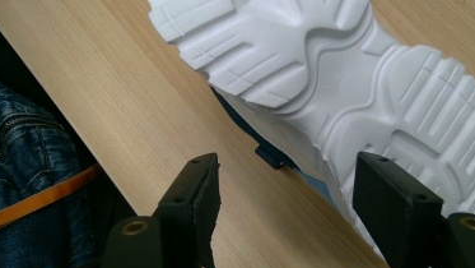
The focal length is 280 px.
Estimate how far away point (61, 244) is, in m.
0.23
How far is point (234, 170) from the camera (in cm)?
20.7
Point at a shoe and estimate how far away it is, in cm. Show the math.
Pixel: (340, 92)
Endpoints: (276, 146), (386, 33)
Size in the image = √((386 − 276)² + (146 − 33)²) = 158 px
Actual size ≈ 7.6 cm
Distance from the camera = focal length × actual size ÷ size in the image = 280 × 7.6 ÷ 158 = 13.5 cm
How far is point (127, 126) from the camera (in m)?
0.22
